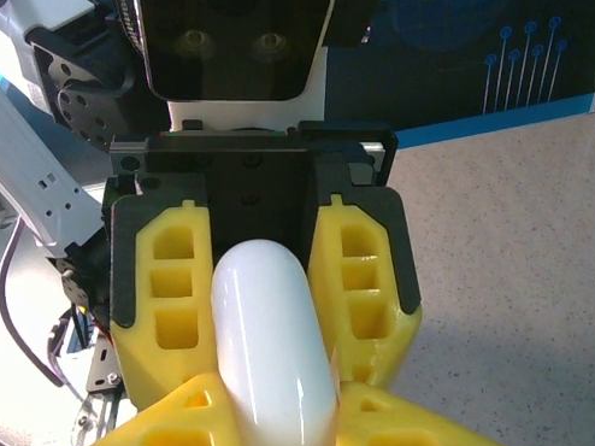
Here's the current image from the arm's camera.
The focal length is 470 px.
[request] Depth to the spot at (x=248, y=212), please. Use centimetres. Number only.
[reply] 15.8
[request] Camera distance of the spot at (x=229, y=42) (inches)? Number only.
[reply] 4.3
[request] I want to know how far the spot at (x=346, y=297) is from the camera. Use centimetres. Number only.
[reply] 12.2
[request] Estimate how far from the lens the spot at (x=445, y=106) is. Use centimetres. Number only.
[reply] 79.4
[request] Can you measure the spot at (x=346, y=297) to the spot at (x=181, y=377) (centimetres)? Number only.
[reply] 4.5
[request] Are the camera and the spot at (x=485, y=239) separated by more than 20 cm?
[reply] yes
